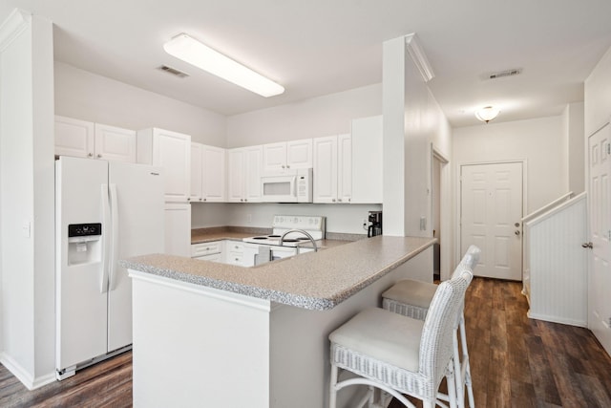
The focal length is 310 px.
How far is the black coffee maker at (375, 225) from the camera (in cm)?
313.5
